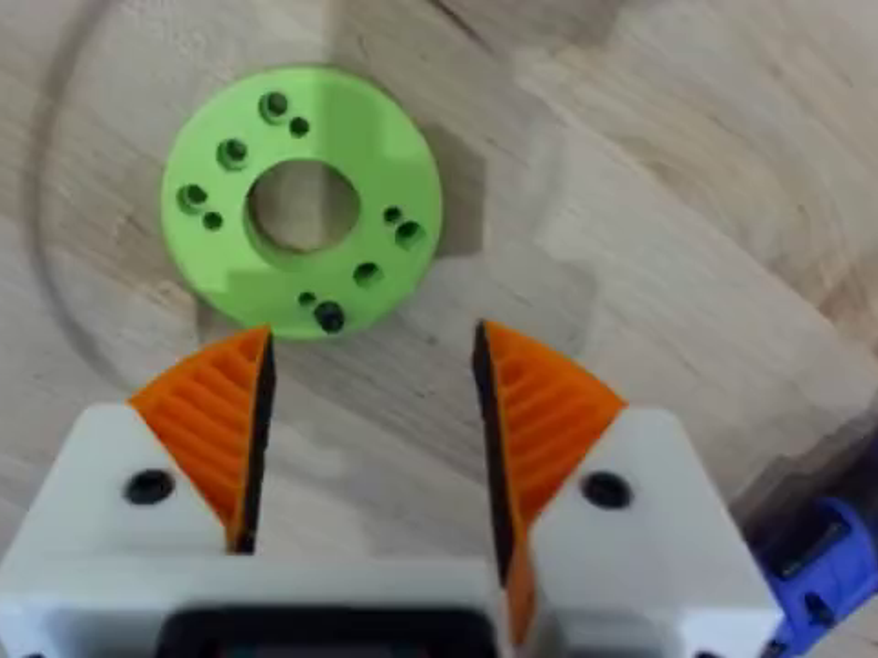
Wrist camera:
The breadth of the round green disc is about 8.7 cm.
